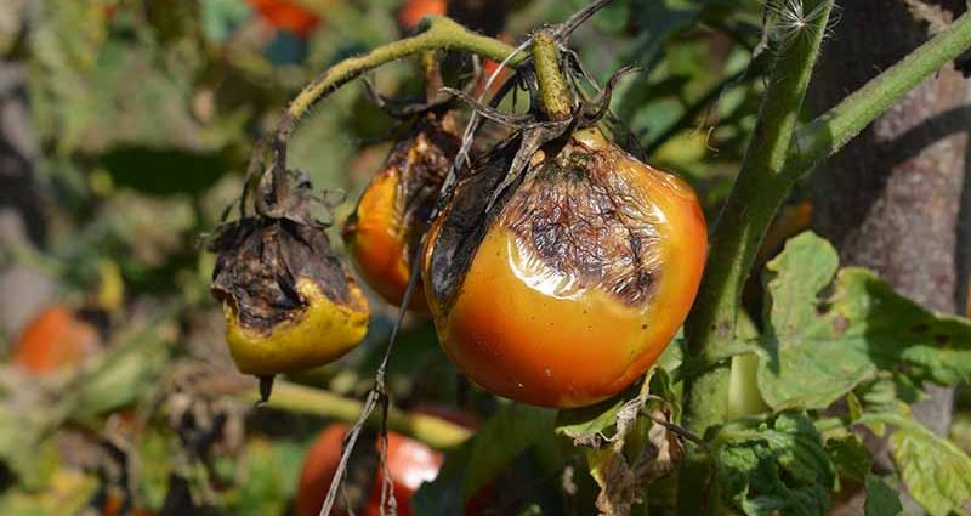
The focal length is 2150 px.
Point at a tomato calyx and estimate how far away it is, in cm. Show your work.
Position in the image: (509, 174)
Edge pixels: (429, 283), (625, 69)
Size in pixels = √((625 - 429)² + (283 - 69)²) = 290 px
Actual size ≈ 6.1 cm
Depth = focal length · actual size / size in pixels = 2150 · 6.1 / 290 = 45.2 cm
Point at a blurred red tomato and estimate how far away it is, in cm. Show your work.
Position in the image: (55, 341)
Edge pixels: (11, 359), (94, 327)
Size in pixels = √((94 - 11)² + (359 - 327)²) = 89 px
Actual size ≈ 4.5 cm
Depth = focal length · actual size / size in pixels = 2150 · 4.5 / 89 = 108.7 cm
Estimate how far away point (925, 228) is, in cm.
56.8
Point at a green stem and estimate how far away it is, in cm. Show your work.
Position in the image: (395, 52)
Edge pixels: (280, 123), (494, 38)
Size in pixels = √((494 - 280)² + (123 - 38)²) = 230 px
Actual size ≈ 5.1 cm
Depth = focal length · actual size / size in pixels = 2150 · 5.1 / 230 = 47.7 cm
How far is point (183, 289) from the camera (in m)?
0.968
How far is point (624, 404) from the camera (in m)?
0.467
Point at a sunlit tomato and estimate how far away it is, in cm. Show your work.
Position in the image: (565, 272)
Edge pixels: (443, 345), (693, 194)
Size in pixels = √((693 - 443)² + (345 - 194)²) = 292 px
Actual size ≈ 6.0 cm
Depth = focal length · actual size / size in pixels = 2150 · 6.0 / 292 = 44.2 cm
